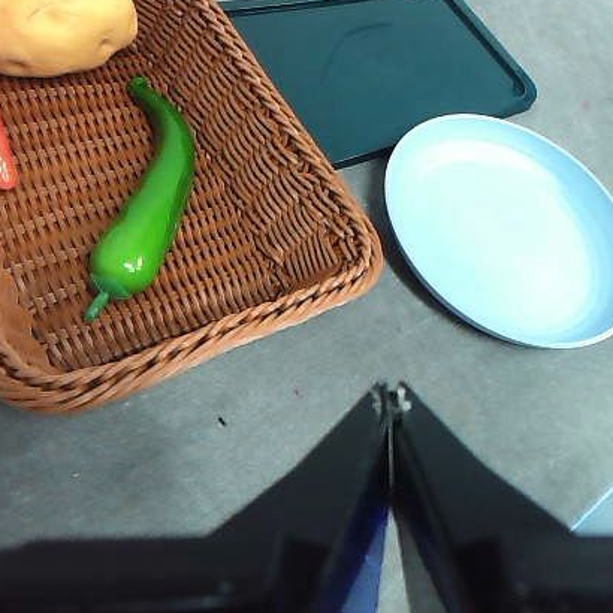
If the photo were flipped upside down, which of the long glossy green pepper at pixel (145, 207) or the tan potato at pixel (51, 12) would end up nearer the bottom edge?
the tan potato
Were the tan potato at pixel (51, 12) swapped with the long glossy green pepper at pixel (145, 207), would the tan potato at pixel (51, 12) move toward the left side of the frame?
no
Which has less clearance from the photo's bottom edge, the long glossy green pepper at pixel (145, 207) or the tan potato at pixel (51, 12)?
the long glossy green pepper
A person facing toward the camera: which side of the tan potato at pixel (51, 12) is the long glossy green pepper at pixel (145, 207) on for them, left or right?
left
